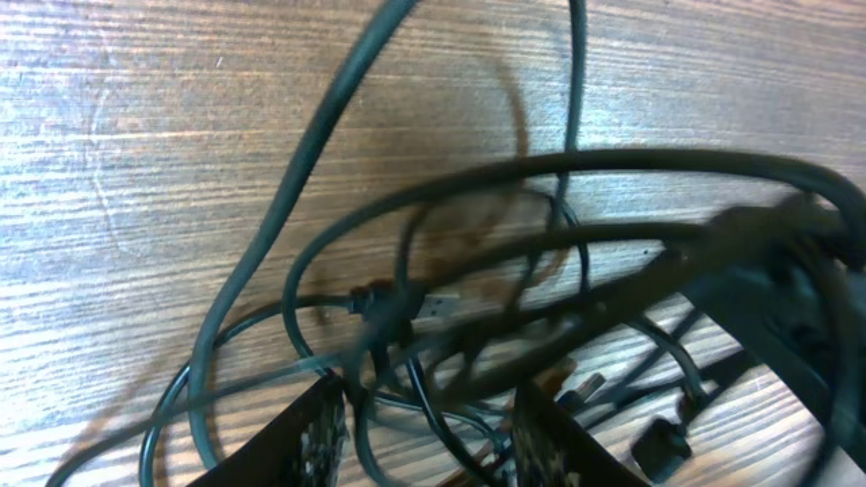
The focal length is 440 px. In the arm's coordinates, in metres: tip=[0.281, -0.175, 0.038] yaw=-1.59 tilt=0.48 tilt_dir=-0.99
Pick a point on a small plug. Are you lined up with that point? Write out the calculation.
Small plug: pixel (405, 305)
Spot straight below the gripper: (367, 319)
Error right in the image ≈ 0.013 m
Error up in the image ≈ 0.003 m
Image right, in the arm's axes = (cos(yaw), sin(yaw)) = (cos(-1.59), sin(-1.59)) = (-0.019, -1.000)
Image up, in the arm's axes = (-sin(yaw), cos(yaw)) = (1.000, -0.019)
Move = error right · image right + error up · image up = 0.013 · (-0.019, -1.000) + 0.003 · (1.000, -0.019) = (0.003, -0.013) m
Goal = tip + move = (0.281, -0.175) + (0.003, -0.013) = (0.284, -0.188) m
Length of the move = √(0.003² + (-0.013)²) = 0.013 m
Lined up (within 0.02 m)? 0.013 < 0.02, so yes
